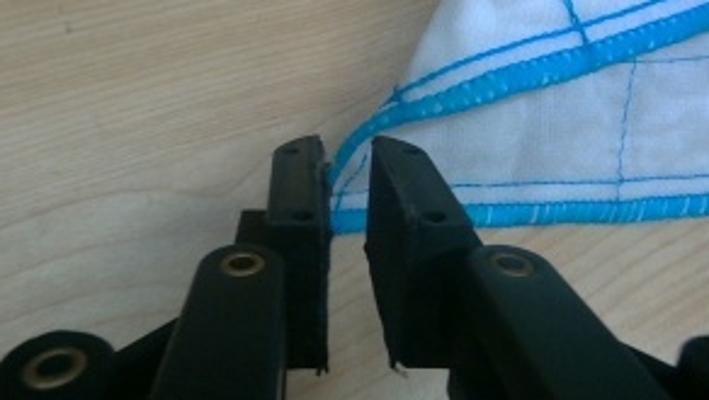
true distance the spot at pixel (x=27, y=253) to the cloth near (x=634, y=93) (millimeters): 186
Distance (the spot at pixel (x=399, y=83), the spot at pixel (x=200, y=107)) (millimeters): 61
depth to the spot at pixel (x=27, y=253) (millimeters): 129
the spot at pixel (x=299, y=134) z distance from camera (millimeters): 153
the cloth near (x=634, y=93) depth (from camera) (millimeters): 177
farther object (the spot at pixel (x=42, y=282) | the spot at pixel (x=399, y=83)): spot at pixel (x=399, y=83)
the spot at pixel (x=316, y=270) depth (from camera) (millimeters): 81
the spot at pixel (x=217, y=216) depth estimate (millimeters): 141
